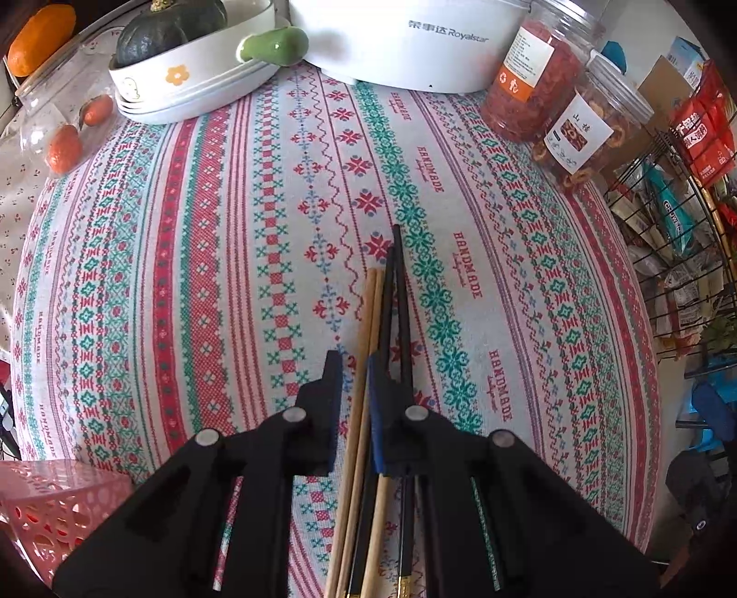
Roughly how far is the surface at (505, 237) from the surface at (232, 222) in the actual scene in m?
Approx. 0.166 metres

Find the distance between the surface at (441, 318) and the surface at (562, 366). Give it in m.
Approx. 0.089 metres

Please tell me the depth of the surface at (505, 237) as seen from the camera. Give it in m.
Approx. 0.161 metres

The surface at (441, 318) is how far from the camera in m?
Approx. 0.141 metres

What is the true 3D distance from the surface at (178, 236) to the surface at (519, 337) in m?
Approx. 0.205 metres

